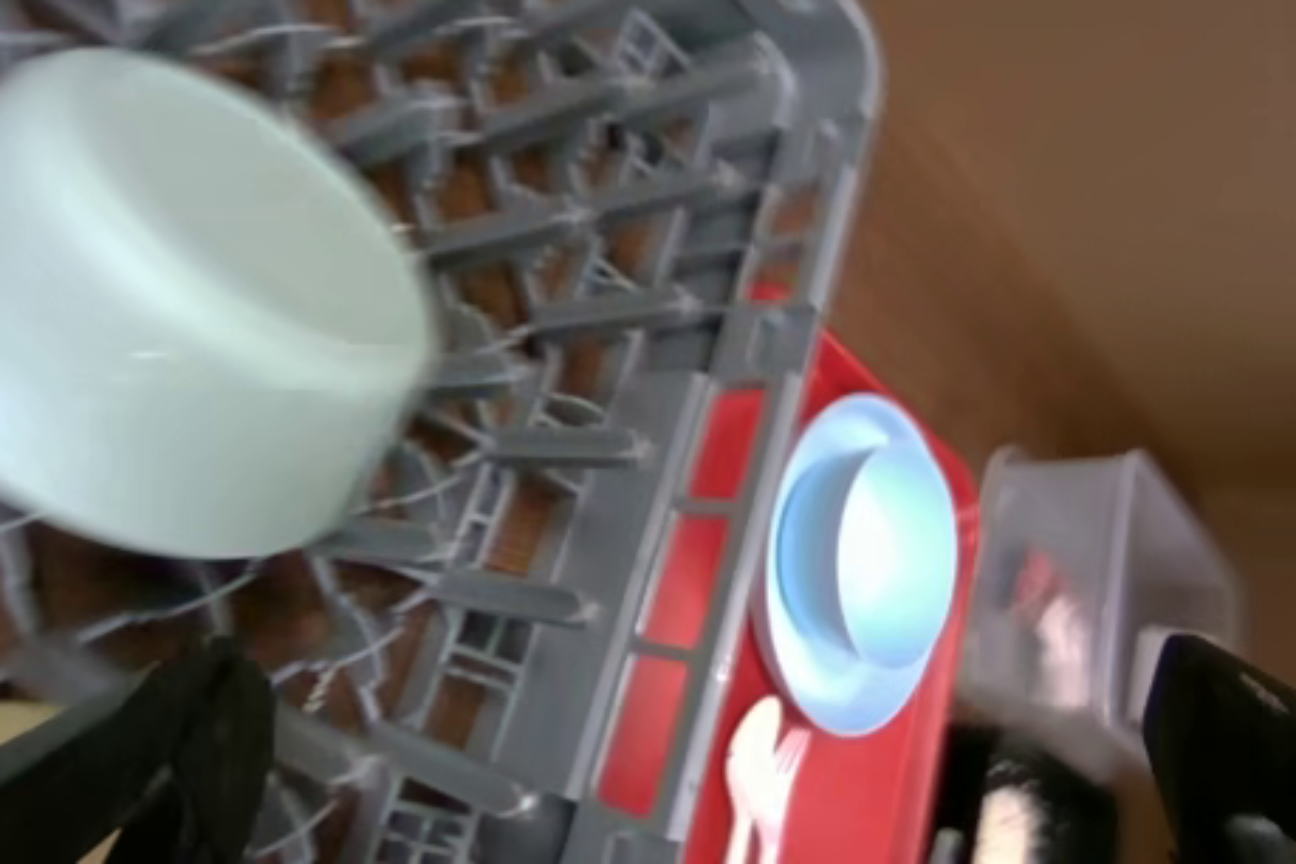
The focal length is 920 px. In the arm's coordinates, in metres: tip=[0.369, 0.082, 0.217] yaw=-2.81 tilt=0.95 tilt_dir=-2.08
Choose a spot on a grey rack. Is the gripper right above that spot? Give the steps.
Grey rack: at (554, 26)
Spot straight below the gripper: (230, 569)
Gap right in the image ≈ 0.128 m
Gap up in the image ≈ 0.188 m
Image right, in the arm's axes = (cos(yaw), sin(yaw)) = (cos(-2.81), sin(-2.81)) = (-0.946, -0.326)
Image up, in the arm's axes = (-sin(yaw), cos(yaw)) = (0.326, -0.946)
Move = gap right · image right + gap up · image up = 0.128 · (-0.946, -0.326) + 0.188 · (0.326, -0.946) = (-0.060, -0.220) m
Target = tip + move = (0.369, 0.082) + (-0.060, -0.220) = (0.309, -0.138) m
Distance to move = √((-0.060)² + (-0.220)²) = 0.228 m
Lined up (within 0.02 m)? 0.228 ≥ 0.02, so no
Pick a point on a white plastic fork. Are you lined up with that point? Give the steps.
White plastic fork: at (794, 749)
Spot straight below the gripper: (230, 569)
Gap right in the image ≈ 0.311 m
Gap up in the image ≈ -0.120 m
Image right, in the arm's axes = (cos(yaw), sin(yaw)) = (cos(-2.81), sin(-2.81)) = (-0.946, -0.326)
Image up, in the arm's axes = (-sin(yaw), cos(yaw)) = (0.326, -0.946)
Move = gap right · image right + gap up · image up = 0.311 · (-0.946, -0.326) + (-0.120) · (0.326, -0.946) = (-0.333, 0.012) m
Target = tip + move = (0.369, 0.082) + (-0.333, 0.012) = (0.036, 0.094) m
Distance to move = √((-0.333)² + 0.012²) = 0.333 m
Lined up (within 0.02 m)? 0.333 ≥ 0.02, so no
